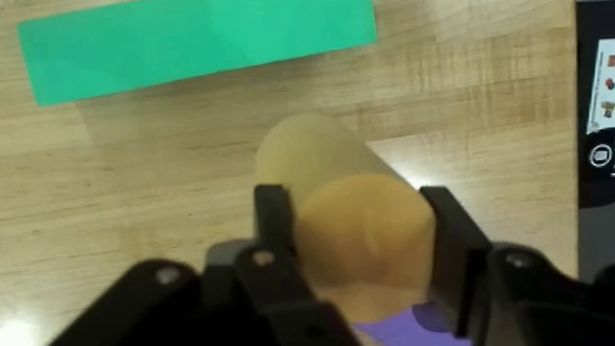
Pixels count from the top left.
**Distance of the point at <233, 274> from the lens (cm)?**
I'd say 12.4 centimeters.

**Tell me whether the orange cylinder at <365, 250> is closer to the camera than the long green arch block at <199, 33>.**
Yes

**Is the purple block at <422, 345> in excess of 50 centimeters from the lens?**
No

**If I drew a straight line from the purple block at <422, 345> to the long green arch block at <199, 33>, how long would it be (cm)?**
They're about 21.5 centimeters apart.

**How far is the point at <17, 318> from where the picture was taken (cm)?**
Roughly 35.4 centimeters from the viewpoint.

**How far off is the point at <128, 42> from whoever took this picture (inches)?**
The camera is 10.2 inches from the point at <128, 42>.

